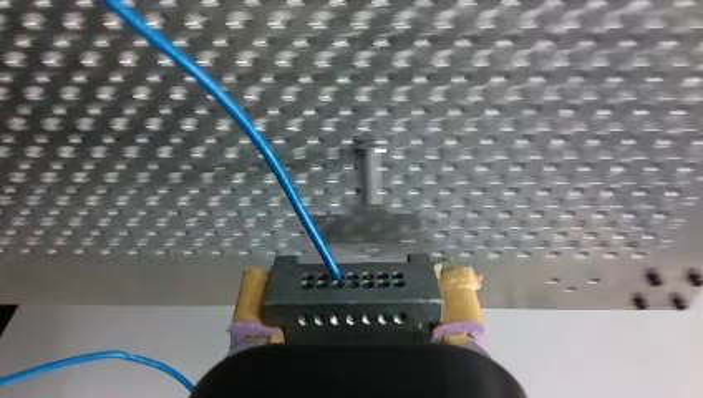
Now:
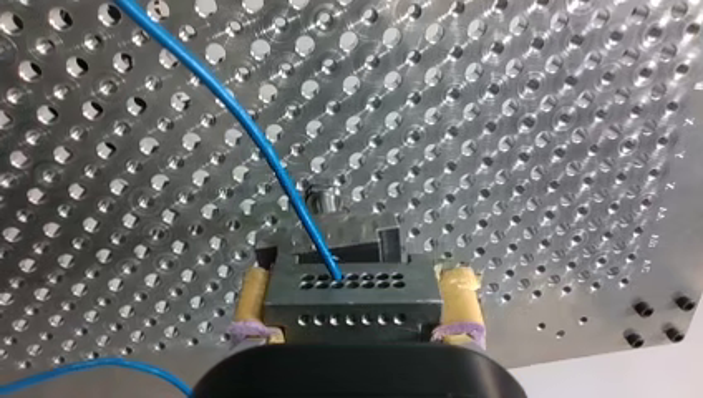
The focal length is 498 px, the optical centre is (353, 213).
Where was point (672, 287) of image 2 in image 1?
[687, 264]
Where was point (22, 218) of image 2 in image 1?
[110, 142]
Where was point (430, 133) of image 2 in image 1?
[473, 109]
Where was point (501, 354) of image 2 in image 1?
[513, 297]
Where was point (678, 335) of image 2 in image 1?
[683, 305]
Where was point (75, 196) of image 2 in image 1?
[154, 130]
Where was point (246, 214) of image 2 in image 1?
[297, 160]
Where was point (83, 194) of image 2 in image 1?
[161, 129]
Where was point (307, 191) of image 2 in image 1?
[353, 147]
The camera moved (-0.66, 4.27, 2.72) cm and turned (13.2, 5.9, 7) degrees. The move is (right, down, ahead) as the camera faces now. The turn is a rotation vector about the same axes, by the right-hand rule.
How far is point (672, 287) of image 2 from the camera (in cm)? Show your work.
In image 1: (687, 264)
Lens distortion: small
Corrected for the turn = (687, 264) rotated by (-13.2, -5.9, -7) degrees = (639, 339)
Shift in y = 339 - 287 = 52 px
Pixels from centre = 339 - 213 = 126 px
Depth = (focal length * move down - pixels from centre * move ahead) / shift = (498 * 4.27 - 126 * 2.72) / 52 = (2126.46 - 342.72) / 52 = 1783.74 / 52 = 34.3 cm
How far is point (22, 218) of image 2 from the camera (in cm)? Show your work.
In image 1: (110, 142)
Lens distortion: small
Corrected for the turn = (110, 142) rotated by (-13.2, -5.9, -7) degrees = (42, 292)
Shift in y = 292 - 218 = 74 px
Pixels from centre = 292 - 213 = 79 px
Depth = (focal length * move down - pixels from centre * move ahead) / shift = (498 * 4.27 - 79 * 2.72) / 74 = (2126.46 - 214.88) / 74 = 1911.58 / 74 = 25.8 cm
